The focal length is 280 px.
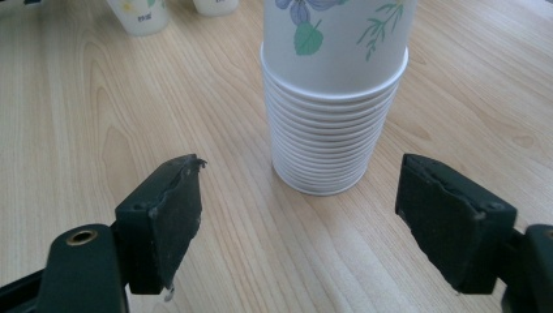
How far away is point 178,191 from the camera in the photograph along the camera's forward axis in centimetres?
7.8

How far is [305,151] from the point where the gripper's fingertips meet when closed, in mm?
50

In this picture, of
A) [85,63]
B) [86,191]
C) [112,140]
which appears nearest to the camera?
[86,191]

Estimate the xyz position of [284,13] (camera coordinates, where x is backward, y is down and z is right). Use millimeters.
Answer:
(-105, -53, 3)

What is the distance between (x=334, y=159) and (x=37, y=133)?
262 mm

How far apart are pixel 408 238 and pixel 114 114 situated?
26.1cm

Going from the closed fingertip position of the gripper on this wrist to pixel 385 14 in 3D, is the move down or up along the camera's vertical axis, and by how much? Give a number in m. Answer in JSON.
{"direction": "up", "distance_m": 0.056}

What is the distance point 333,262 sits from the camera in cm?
17.5

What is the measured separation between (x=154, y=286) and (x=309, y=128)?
98 millimetres

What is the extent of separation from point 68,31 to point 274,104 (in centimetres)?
33.7

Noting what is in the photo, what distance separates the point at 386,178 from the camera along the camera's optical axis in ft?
0.67

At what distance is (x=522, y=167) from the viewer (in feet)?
0.66

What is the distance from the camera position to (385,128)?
23.0 centimetres

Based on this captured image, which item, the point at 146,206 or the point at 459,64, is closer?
the point at 146,206

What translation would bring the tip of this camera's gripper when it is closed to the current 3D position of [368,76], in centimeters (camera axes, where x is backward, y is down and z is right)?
(-0.4, -4.0, 2.9)

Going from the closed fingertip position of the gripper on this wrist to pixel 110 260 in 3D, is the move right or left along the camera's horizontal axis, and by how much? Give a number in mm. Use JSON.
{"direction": "left", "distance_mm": 42}

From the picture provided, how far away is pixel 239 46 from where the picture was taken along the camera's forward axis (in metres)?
0.30

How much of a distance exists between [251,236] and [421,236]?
0.399 feet

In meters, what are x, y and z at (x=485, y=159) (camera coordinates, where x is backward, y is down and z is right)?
(-0.208, 0.003, 0.155)

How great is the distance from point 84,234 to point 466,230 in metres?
0.09

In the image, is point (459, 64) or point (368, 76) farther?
point (459, 64)

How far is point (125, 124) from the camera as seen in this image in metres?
0.25

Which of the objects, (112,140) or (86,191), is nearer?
(86,191)

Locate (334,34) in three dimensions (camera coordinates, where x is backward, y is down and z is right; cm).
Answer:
(-10.2, -4.4, 2.1)

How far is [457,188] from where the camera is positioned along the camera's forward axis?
0.237 ft

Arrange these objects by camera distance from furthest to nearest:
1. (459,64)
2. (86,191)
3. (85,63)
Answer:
(85,63) > (459,64) > (86,191)

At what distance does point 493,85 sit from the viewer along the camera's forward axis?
0.25 meters
